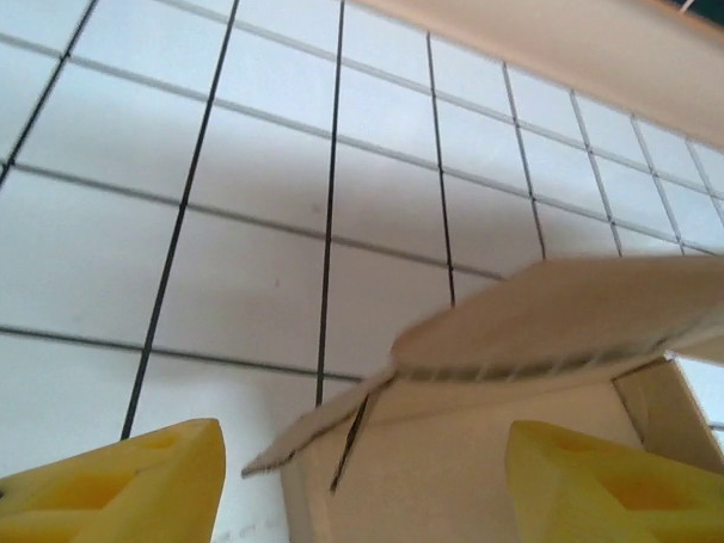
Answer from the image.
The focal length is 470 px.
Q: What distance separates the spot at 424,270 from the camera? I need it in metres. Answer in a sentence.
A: Along the camera's viewing axis, the spot at 424,270 is 0.358m out.
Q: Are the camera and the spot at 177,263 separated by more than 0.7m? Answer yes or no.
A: no
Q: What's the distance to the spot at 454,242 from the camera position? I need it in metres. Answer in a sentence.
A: From where the picture was taken, the spot at 454,242 is about 0.384m away.
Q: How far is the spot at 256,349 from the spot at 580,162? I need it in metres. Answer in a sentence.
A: Measured in 3D, the distance from the spot at 256,349 to the spot at 580,162 is 0.413m.
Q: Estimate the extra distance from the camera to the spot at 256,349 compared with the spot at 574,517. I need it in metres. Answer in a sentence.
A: Seen from the camera, the spot at 256,349 lies further off than the spot at 574,517 by about 0.212m.
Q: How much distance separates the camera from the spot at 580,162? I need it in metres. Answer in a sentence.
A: In camera coordinates, the spot at 580,162 has a depth of 0.512m.
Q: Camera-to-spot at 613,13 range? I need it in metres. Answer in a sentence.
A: The range from the camera to the spot at 613,13 is 0.537m.
